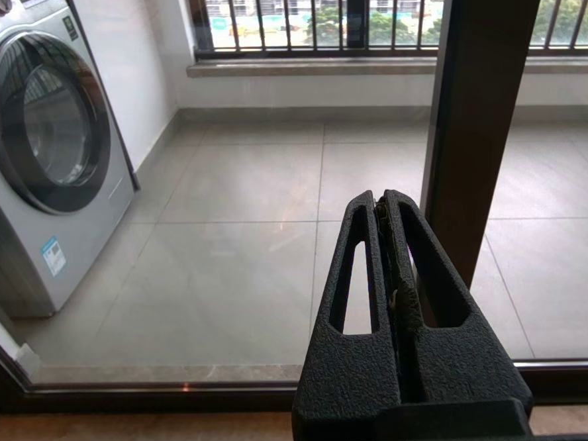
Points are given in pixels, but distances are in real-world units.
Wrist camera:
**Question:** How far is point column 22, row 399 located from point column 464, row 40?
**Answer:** About 1233 millimeters

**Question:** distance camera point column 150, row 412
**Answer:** About 1059 millimeters

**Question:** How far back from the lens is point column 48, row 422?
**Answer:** About 1069 millimeters

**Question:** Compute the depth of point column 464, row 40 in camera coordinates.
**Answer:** About 437 millimeters

